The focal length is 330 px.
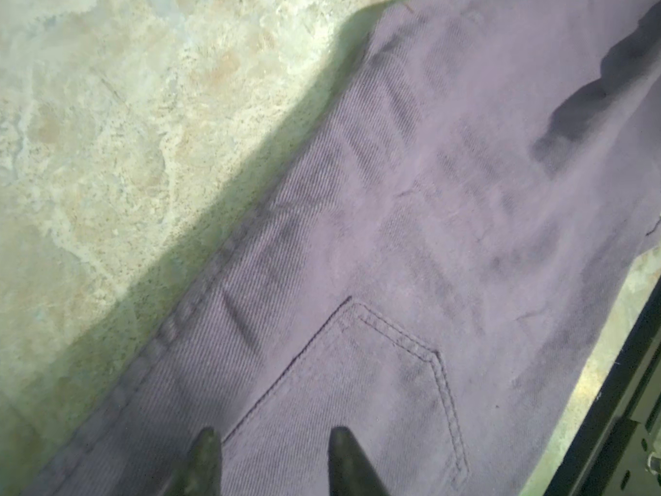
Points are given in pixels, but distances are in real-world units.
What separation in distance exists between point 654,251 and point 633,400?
123 millimetres

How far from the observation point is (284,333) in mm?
143

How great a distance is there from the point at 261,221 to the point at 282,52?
0.268 feet

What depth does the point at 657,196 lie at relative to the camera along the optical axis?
1.116 ft

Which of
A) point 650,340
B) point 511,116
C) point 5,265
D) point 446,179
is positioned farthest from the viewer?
point 650,340

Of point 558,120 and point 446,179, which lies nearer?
point 446,179

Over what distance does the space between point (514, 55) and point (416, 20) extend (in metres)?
0.089

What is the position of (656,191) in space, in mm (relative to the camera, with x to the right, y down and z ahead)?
(280, -46, 340)

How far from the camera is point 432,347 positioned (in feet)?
0.642

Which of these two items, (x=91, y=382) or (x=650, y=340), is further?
(x=650, y=340)

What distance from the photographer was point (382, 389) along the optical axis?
176 millimetres

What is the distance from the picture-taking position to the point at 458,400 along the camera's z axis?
0.673 feet

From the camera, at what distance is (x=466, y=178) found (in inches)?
8.45

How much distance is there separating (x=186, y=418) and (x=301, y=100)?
0.471 feet

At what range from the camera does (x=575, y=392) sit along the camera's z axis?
271 mm

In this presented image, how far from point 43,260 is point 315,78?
0.143 meters

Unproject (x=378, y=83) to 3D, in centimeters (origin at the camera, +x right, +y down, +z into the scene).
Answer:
(2.3, -7.9, 17.5)

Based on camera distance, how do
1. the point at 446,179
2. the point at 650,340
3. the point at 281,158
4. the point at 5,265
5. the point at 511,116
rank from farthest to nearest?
the point at 650,340
the point at 511,116
the point at 446,179
the point at 281,158
the point at 5,265

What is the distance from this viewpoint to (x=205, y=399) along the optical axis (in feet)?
0.405

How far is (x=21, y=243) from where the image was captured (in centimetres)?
10.1

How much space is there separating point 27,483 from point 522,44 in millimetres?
347

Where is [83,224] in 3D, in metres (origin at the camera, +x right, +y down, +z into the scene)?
(-0.095, -0.009, 0.111)

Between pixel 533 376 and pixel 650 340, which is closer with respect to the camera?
pixel 533 376
